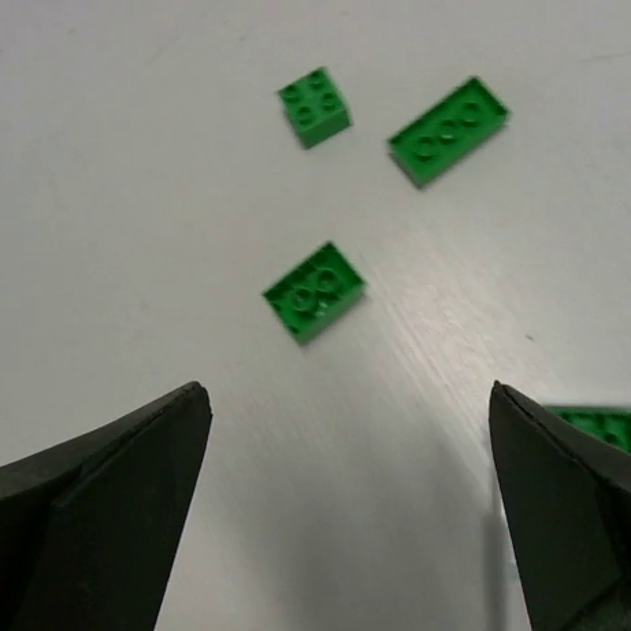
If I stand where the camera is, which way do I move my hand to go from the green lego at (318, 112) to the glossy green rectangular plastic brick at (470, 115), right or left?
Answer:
right
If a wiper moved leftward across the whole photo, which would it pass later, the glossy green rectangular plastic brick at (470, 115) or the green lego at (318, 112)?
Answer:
the green lego
